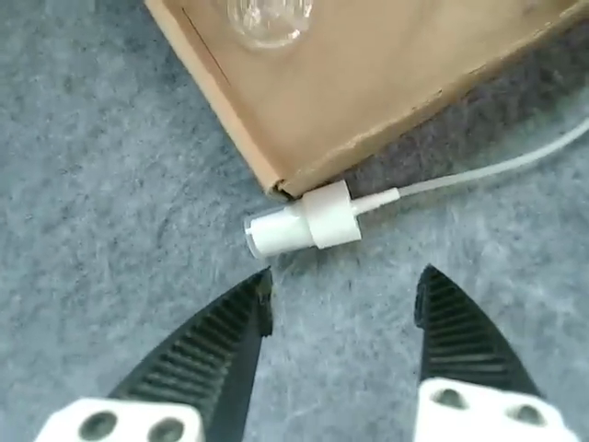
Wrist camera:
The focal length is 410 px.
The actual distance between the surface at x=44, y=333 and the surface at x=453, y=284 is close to 6.8 inches.
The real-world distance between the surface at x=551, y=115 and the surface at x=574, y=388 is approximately 3.9 inches.
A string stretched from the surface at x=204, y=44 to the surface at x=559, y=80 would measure 5.5 inches.
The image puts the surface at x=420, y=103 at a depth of 4.8 inches.
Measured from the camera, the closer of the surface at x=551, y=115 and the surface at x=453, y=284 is the surface at x=453, y=284.
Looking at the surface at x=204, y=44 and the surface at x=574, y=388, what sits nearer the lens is the surface at x=574, y=388.
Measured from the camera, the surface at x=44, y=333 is 7.3 inches away.
